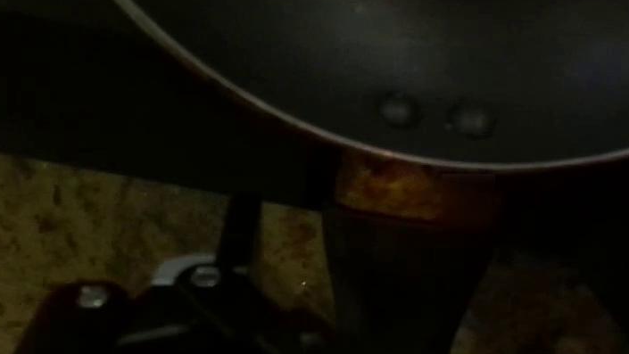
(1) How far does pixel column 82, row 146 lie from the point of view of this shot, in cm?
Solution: 24.0
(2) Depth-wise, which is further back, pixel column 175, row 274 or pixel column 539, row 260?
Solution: pixel column 539, row 260
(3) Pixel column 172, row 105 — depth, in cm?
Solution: 23.2
